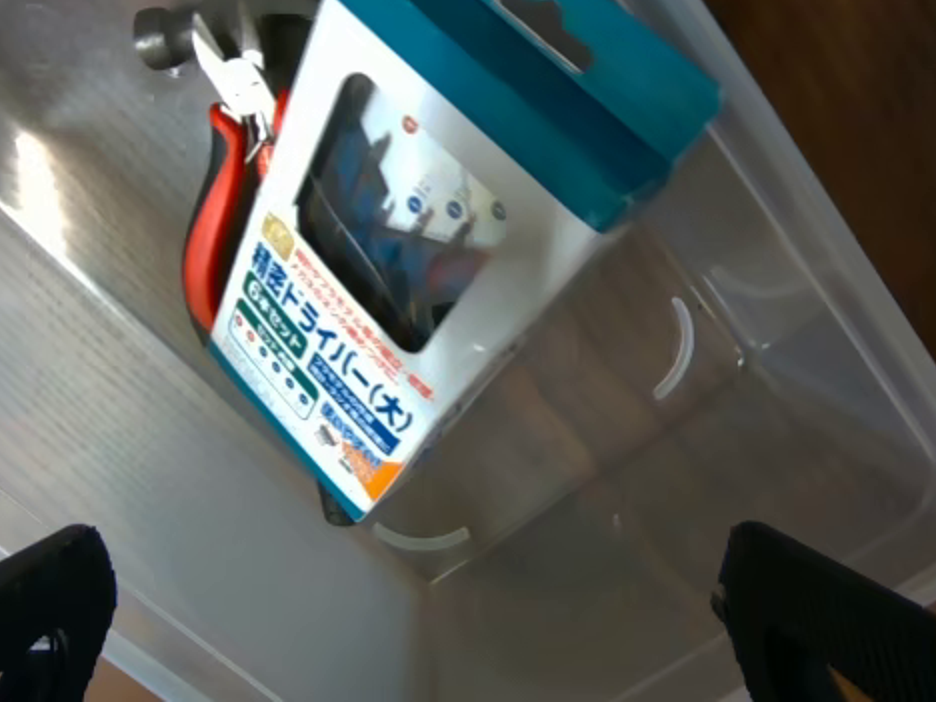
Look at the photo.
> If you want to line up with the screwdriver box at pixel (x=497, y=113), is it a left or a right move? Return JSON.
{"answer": "right"}
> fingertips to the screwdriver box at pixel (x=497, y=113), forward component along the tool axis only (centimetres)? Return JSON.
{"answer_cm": 6.0}
